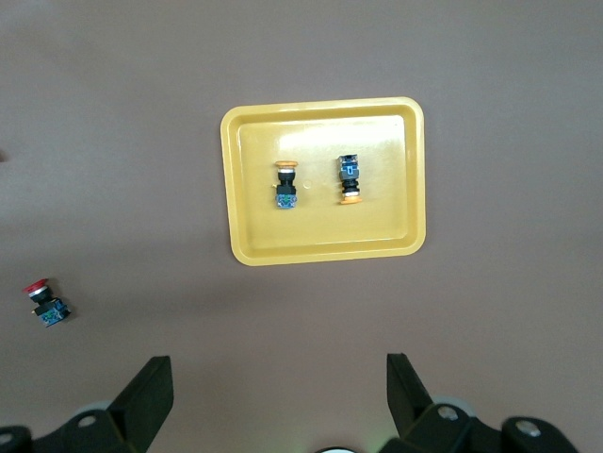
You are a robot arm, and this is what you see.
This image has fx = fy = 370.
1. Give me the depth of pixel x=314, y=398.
695 mm
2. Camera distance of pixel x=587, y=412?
709 mm
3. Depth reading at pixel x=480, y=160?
632 mm
